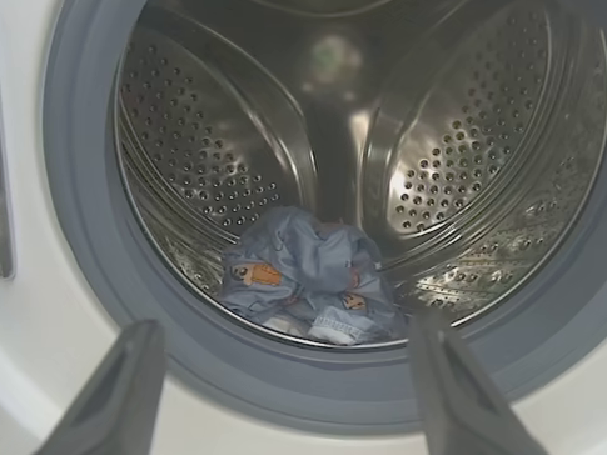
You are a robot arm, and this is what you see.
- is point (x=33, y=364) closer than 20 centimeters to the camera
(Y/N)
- N.
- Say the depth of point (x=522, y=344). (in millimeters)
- 365 millimeters.
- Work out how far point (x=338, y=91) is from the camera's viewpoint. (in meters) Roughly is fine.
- 0.64 meters.
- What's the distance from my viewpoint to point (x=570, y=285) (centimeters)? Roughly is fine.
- 36 centimeters.
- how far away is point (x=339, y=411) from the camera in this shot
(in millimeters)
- 369 millimeters.
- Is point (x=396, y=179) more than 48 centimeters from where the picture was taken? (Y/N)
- Y.
